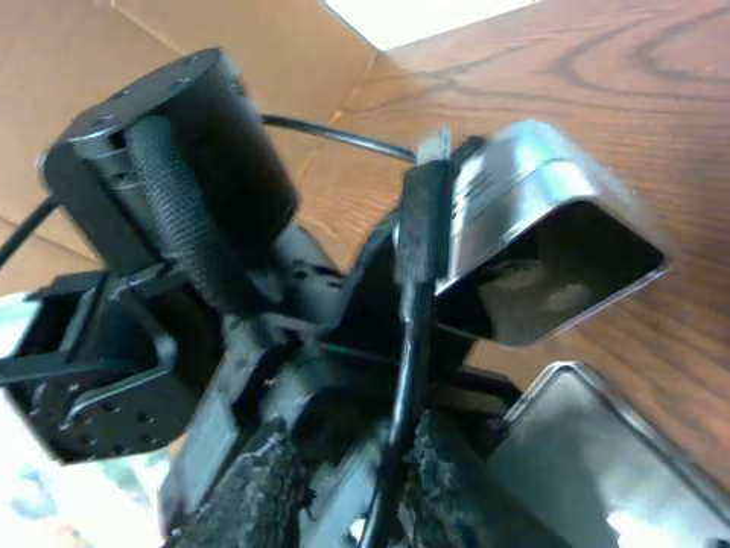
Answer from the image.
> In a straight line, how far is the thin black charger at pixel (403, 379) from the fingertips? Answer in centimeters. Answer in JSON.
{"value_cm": 2.0}
